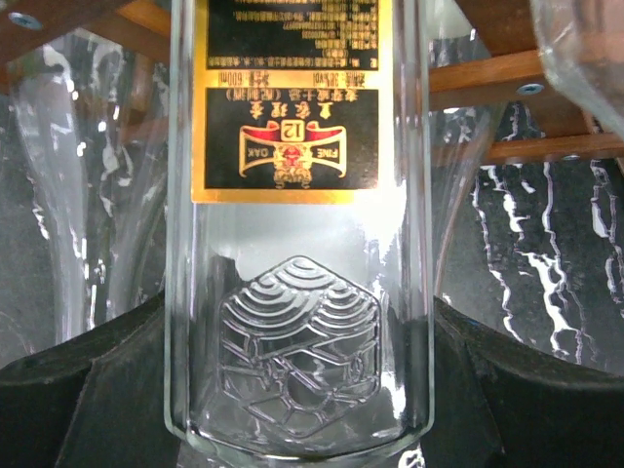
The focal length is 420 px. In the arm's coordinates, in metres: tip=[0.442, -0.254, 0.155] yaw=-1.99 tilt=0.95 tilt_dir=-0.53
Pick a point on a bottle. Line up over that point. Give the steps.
Bottle: pixel (298, 262)
Going straight down, the gripper lands at: (300, 288)
Gap right in the image ≈ -0.008 m
Gap up in the image ≈ 0.008 m
Image right, in the arm's axes = (cos(yaw), sin(yaw)) = (cos(-1.99), sin(-1.99)) = (-0.407, -0.913)
Image up, in the arm's axes = (-sin(yaw), cos(yaw)) = (0.913, -0.407)
Move = gap right · image right + gap up · image up = -0.008 · (-0.407, -0.913) + 0.008 · (0.913, -0.407) = (0.011, 0.004) m
Goal = tip + move = (0.442, -0.254) + (0.011, 0.004) = (0.453, -0.250) m
Distance to move = √(0.011² + 0.004²) = 0.012 m
Lined up before moving (within 0.02 m)? 0.012 < 0.02, so yes
